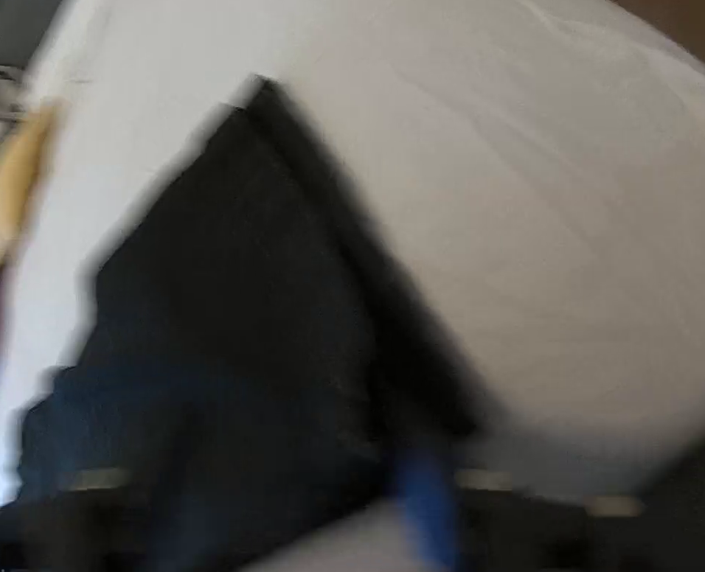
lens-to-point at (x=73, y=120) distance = 79.5cm
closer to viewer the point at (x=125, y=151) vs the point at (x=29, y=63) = the point at (x=125, y=151)
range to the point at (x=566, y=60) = 14.7cm
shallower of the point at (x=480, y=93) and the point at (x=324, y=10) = the point at (x=480, y=93)
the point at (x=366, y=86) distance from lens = 21.1cm
